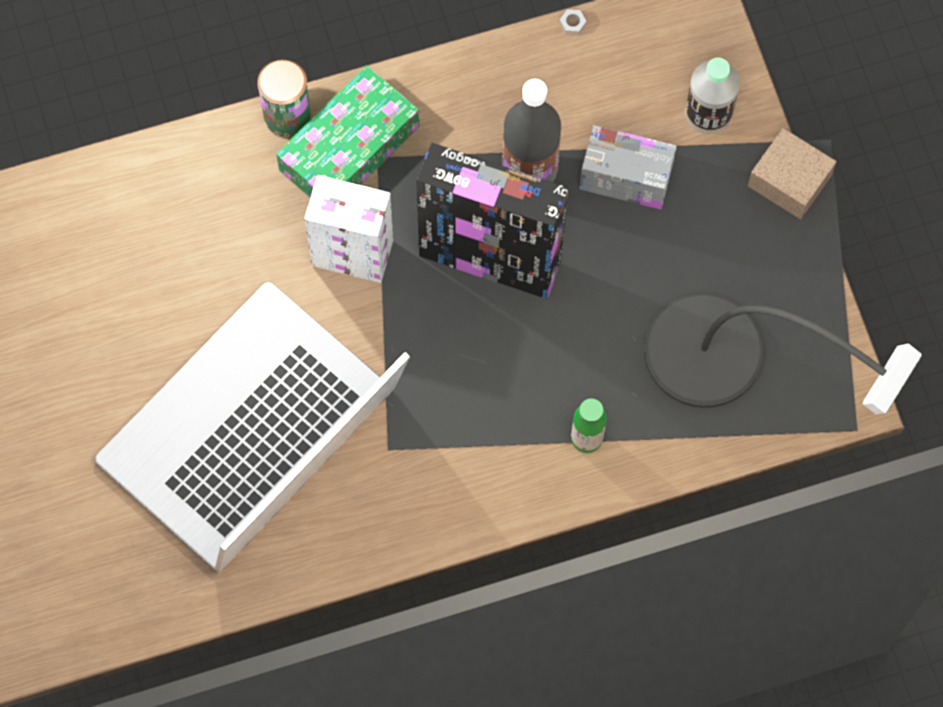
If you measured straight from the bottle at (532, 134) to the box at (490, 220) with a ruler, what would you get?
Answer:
Approx. 0.14 m
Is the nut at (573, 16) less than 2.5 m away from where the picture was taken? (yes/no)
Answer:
No
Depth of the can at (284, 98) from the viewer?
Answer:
Approx. 3.68 m
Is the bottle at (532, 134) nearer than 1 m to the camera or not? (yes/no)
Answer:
No
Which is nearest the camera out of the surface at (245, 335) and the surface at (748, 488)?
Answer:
The surface at (245, 335)
